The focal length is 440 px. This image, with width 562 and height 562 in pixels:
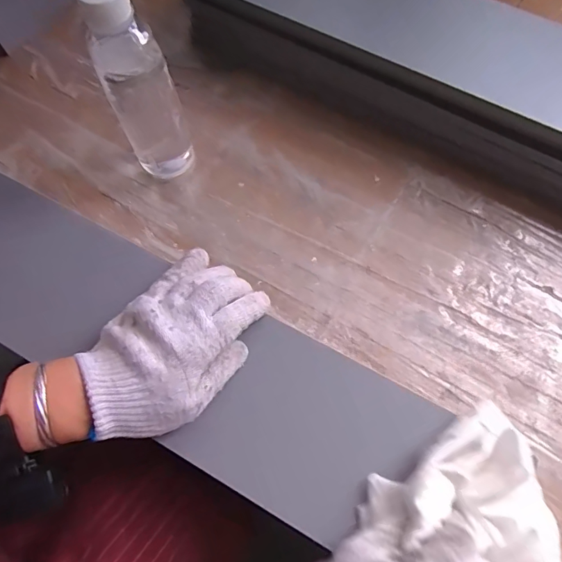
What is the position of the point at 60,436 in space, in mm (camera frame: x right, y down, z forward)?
(-149, 105, 301)

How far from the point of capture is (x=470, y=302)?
39.0cm

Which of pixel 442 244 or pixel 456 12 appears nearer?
pixel 442 244

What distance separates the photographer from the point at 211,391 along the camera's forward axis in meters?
0.331

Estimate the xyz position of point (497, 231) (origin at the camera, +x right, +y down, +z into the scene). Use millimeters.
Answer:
(209, -48, 416)

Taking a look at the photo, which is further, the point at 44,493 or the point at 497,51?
the point at 497,51

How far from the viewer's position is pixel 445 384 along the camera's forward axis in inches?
14.40

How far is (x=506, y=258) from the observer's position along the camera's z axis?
40.4cm

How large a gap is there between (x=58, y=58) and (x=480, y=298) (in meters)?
0.532

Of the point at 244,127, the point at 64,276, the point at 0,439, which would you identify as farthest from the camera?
the point at 244,127

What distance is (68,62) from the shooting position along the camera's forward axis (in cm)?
49.9

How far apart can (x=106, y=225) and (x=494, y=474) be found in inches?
15.19

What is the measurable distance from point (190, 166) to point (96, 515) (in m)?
0.327

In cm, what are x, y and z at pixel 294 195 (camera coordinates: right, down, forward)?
(1.4, -8.7, 43.8)

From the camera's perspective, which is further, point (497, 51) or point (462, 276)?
point (497, 51)

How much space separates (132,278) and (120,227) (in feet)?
0.168

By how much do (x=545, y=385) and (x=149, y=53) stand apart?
41.6 centimetres

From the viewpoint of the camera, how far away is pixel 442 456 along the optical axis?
0.309 meters

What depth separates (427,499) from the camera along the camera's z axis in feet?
0.941

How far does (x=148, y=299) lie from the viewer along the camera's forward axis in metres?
0.348

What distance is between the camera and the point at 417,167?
45.4 cm

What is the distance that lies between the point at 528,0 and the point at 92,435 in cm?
67.2

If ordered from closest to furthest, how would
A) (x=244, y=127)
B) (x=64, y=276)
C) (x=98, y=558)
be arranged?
(x=98, y=558)
(x=64, y=276)
(x=244, y=127)
